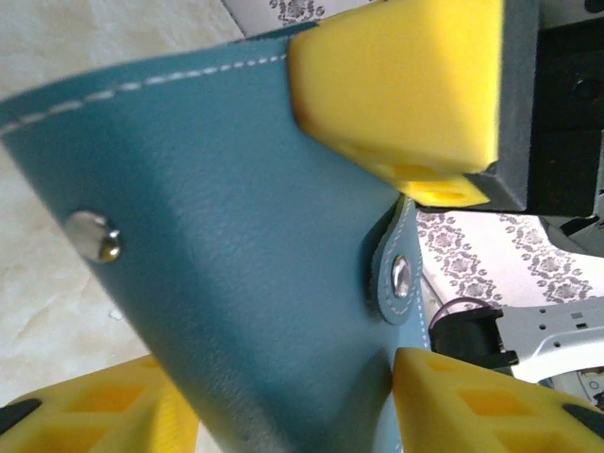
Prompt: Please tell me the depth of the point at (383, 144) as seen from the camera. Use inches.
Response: The depth of the point at (383, 144) is 2.5 in.

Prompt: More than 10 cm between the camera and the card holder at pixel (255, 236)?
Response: no

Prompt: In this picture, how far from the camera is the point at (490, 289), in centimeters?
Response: From the viewpoint of this photo, the point at (490, 289) is 68.6 cm away.

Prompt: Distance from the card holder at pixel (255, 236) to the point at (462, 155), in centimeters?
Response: In the real scene, the point at (462, 155) and the card holder at pixel (255, 236) are separated by 3.8 cm, point to point.

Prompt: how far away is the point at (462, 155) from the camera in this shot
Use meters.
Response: The distance from the camera to the point at (462, 155) is 0.064 m.

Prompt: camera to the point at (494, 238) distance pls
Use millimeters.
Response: The point at (494, 238) sits 644 mm from the camera.

